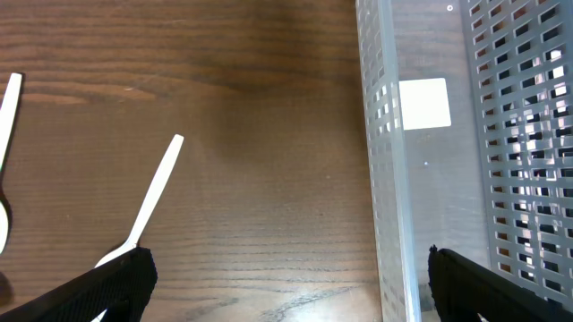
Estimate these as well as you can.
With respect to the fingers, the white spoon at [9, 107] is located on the left.
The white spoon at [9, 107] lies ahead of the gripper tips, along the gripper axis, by 175 millimeters.
